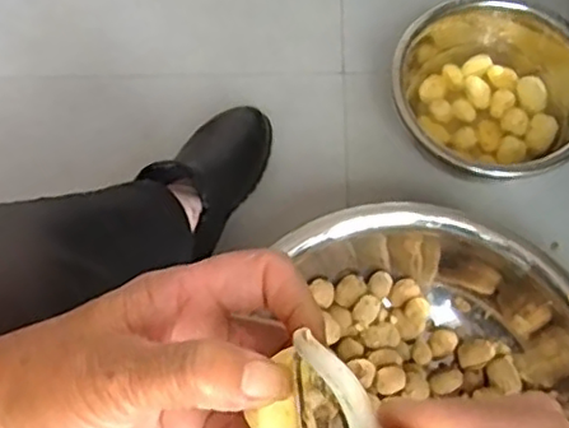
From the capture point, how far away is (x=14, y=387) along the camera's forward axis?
10.20 inches

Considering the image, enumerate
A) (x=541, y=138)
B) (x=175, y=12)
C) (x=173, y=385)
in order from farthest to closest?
(x=175, y=12), (x=541, y=138), (x=173, y=385)

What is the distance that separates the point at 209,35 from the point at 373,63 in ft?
0.714

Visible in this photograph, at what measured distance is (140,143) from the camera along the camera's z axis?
0.898 meters

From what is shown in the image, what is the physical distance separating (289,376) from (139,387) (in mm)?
52

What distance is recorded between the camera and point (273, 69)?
94.2cm

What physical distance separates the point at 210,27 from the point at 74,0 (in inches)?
7.83

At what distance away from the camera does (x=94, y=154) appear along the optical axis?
89.3cm

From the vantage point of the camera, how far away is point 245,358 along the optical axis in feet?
0.840

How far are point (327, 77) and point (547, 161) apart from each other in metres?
0.307

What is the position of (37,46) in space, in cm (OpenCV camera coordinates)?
(-32.9, -22.3, 97.3)

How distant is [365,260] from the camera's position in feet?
2.556

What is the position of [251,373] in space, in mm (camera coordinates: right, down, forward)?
(-12, 56, 254)

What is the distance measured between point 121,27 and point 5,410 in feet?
2.563

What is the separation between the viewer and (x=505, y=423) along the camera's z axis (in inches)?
7.78

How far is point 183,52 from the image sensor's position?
3.089ft

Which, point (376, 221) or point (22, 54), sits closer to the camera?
point (376, 221)

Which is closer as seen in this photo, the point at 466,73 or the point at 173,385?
the point at 173,385

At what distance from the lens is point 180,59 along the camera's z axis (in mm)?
939

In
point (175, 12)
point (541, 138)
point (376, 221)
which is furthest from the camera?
point (175, 12)

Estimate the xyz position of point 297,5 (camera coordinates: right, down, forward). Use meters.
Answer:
(0.017, -0.279, 0.971)

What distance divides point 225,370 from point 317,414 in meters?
0.037
